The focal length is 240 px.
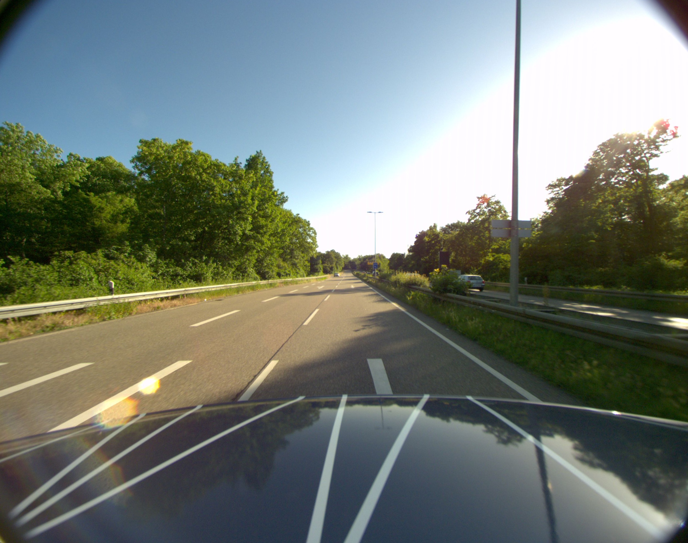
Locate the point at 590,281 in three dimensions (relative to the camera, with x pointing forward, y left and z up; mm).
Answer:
(18608, -18873, -593)

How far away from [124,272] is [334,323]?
40.8 feet

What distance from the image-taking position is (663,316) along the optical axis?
9946 millimetres

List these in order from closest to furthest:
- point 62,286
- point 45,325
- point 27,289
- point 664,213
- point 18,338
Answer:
1. point 18,338
2. point 45,325
3. point 27,289
4. point 62,286
5. point 664,213

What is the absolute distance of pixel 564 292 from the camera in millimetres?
15262

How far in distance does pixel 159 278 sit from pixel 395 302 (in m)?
14.5

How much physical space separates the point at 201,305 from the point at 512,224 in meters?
14.1

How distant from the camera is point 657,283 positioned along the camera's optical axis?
47.8 feet

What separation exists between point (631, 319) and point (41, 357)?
57.2 feet

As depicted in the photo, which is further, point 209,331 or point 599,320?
point 599,320

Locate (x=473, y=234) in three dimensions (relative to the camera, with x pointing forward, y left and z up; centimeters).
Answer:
(3895, -2074, 646)

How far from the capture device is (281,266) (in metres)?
37.0

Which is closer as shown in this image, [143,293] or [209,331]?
[209,331]

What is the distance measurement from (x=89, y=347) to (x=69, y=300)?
347cm

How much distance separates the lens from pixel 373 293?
17768 millimetres

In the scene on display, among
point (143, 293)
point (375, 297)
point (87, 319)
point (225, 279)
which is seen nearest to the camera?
point (87, 319)

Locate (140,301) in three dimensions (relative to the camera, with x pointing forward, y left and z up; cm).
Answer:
(996, 843, -112)

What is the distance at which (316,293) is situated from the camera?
18870mm

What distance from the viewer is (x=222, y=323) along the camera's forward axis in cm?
816

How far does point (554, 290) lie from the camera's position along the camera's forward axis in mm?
16103

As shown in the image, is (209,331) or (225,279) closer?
(209,331)

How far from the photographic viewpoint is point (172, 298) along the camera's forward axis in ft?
39.3

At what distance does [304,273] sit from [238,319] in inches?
1372
